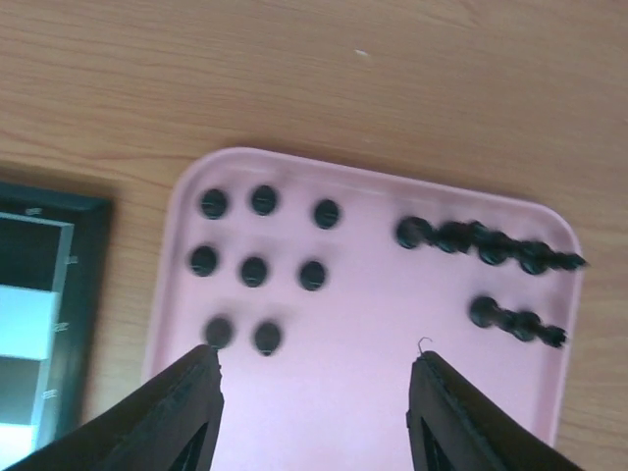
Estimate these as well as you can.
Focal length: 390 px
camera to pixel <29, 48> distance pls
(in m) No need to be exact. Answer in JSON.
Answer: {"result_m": 0.19}
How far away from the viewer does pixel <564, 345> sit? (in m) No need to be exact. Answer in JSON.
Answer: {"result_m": 0.21}
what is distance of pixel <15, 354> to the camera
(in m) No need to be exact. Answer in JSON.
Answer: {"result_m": 0.17}
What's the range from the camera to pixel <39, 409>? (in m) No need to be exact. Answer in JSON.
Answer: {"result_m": 0.18}
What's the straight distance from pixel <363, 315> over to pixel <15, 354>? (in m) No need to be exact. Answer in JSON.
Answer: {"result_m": 0.17}
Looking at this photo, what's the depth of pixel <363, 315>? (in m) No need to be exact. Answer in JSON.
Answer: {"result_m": 0.21}
